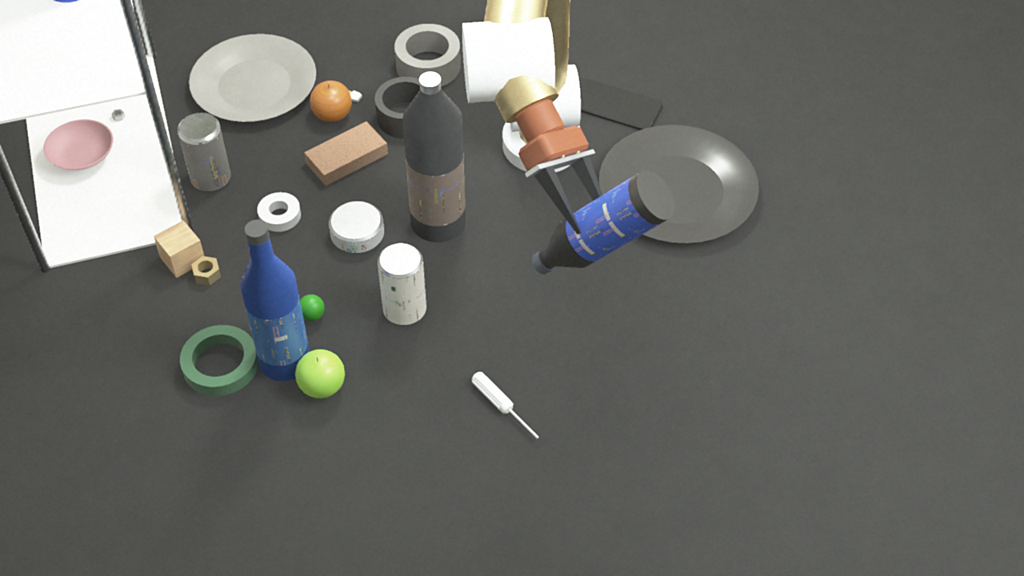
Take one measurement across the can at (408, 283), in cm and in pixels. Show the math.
Actual size ≈ 6.4 cm
Endpoints: (380, 285), (424, 282)
Size in the image = √((424 − 380)² + (285 − 282)²) = 44 px
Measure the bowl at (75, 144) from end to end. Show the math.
Actual size ≈ 11.0 cm
Endpoints: (44, 144), (112, 144)
Size in the image = 112 − 44 = 68 px
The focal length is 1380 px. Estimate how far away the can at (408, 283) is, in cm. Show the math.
Distance = focal length × actual size ÷ size in the image = 1380 × 6.4 ÷ 44 = 200.7 cm
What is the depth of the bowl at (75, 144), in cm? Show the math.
Distance = focal length × actual size ÷ size in the image = 1380 × 11.0 ÷ 68 = 223.2 cm
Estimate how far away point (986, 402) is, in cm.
201.4
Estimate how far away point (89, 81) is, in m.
1.962
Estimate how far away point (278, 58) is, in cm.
244.6
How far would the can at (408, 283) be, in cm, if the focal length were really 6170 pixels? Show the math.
Distance = focal length × actual size ÷ size in the image = 6170 × 6.4 ÷ 44 = 897.5 cm
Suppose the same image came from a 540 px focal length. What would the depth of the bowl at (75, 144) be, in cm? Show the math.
Distance = focal length × actual size ÷ size in the image = 540 × 11.0 ÷ 68 = 87.4 cm
